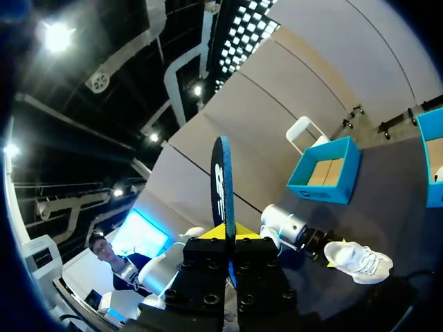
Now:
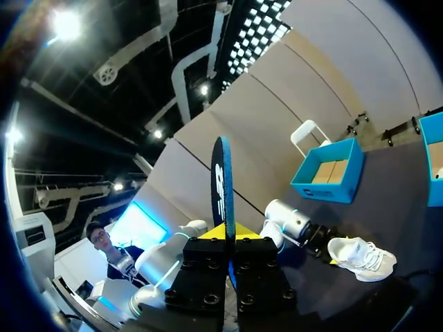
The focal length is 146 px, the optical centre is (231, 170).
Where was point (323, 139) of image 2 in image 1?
[319, 134]
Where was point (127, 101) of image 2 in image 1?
[121, 107]
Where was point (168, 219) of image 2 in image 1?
[169, 224]
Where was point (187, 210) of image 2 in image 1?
[188, 214]
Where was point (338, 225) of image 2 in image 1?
[335, 227]
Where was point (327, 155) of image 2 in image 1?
[323, 154]
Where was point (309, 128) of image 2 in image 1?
[304, 124]
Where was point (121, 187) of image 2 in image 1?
[121, 193]
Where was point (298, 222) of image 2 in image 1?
[294, 227]
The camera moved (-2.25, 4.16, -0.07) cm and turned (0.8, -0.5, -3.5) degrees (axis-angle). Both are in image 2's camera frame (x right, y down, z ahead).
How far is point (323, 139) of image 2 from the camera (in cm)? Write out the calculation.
Match in image 1: (319, 134)
Lens distortion: too large to triangulate
Estimated depth ≈ 196.5 cm
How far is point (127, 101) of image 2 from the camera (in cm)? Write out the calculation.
Match in image 1: (121, 107)
Lens distortion: too large to triangulate
Estimated depth ≈ 336.4 cm
